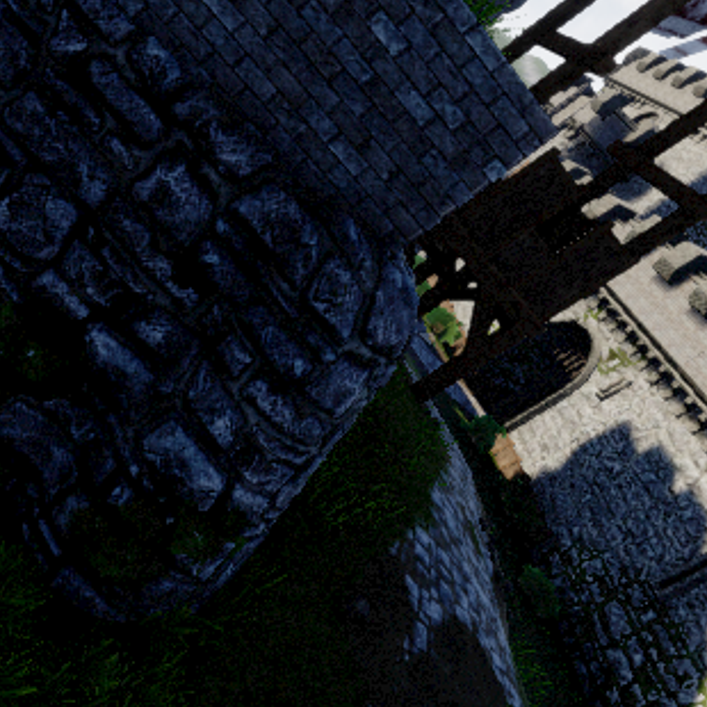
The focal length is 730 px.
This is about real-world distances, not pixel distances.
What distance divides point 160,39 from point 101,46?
1.69ft

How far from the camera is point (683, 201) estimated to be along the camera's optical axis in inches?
573

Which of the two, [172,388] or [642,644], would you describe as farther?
[642,644]

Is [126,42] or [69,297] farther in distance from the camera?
[69,297]

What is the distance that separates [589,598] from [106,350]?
81.1ft

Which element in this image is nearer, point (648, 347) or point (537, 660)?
point (537, 660)

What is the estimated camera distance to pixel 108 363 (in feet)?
22.2

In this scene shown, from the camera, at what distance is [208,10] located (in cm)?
569

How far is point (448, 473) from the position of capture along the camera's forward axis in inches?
592

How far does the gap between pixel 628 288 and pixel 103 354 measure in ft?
107

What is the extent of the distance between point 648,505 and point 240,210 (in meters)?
25.7

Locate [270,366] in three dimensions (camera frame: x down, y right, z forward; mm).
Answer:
(77, -813, 6868)

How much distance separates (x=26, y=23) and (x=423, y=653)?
30.7 ft

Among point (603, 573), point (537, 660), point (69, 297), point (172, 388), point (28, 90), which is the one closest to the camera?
point (28, 90)

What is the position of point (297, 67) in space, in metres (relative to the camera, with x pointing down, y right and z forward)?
(-2.51, -0.50, 6.04)

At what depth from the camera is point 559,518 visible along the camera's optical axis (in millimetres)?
30677

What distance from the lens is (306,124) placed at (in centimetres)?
633

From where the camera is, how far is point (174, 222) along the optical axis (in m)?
6.34

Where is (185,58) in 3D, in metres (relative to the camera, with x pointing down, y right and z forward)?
(-2.58, -1.47, 5.89)

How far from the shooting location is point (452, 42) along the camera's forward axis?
6.07 m

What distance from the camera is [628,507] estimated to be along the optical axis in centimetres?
2921

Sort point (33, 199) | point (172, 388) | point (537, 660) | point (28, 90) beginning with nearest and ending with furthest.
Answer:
point (28, 90), point (33, 199), point (172, 388), point (537, 660)

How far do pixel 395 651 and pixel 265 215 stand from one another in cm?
651
